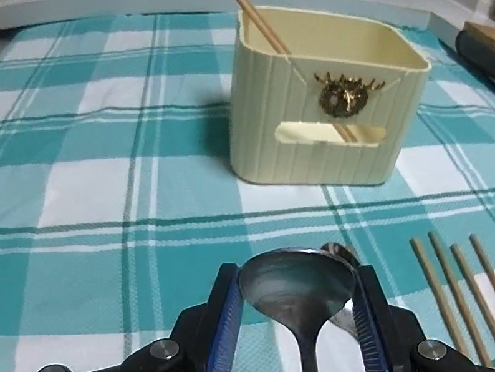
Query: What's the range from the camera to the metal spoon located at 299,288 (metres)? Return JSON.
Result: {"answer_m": 0.120}
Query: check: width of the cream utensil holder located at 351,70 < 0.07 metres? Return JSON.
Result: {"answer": false}
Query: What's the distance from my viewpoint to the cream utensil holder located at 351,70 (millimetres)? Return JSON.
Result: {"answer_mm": 278}
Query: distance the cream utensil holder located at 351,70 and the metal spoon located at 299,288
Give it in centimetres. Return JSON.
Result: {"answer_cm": 20.0}
